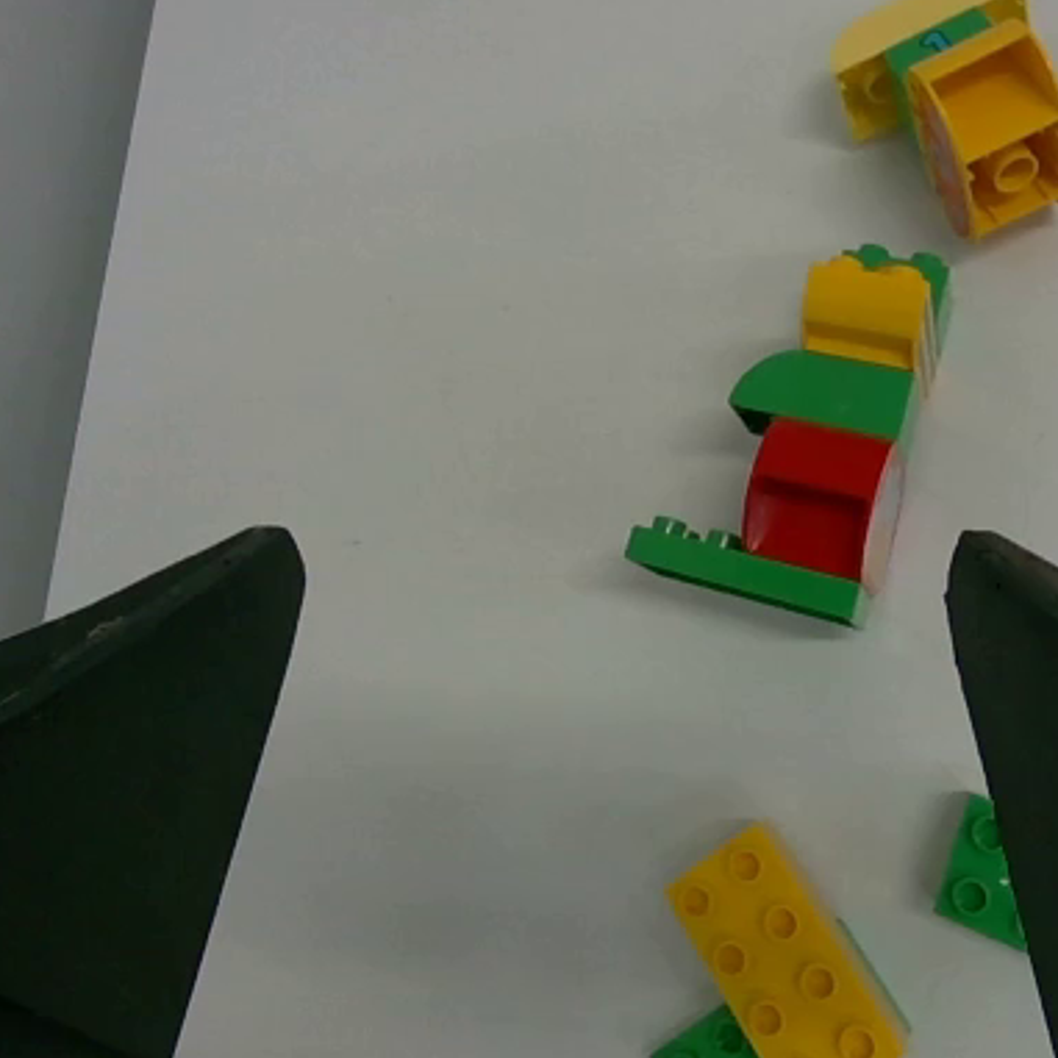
The yellow-orange lego seen at 859,312 is approximately 3.4 cm in width.
A straight line from the yellow block seen at 815,1014 to the yellow-orange lego seen at 859,312 would be 17.6 cm long.
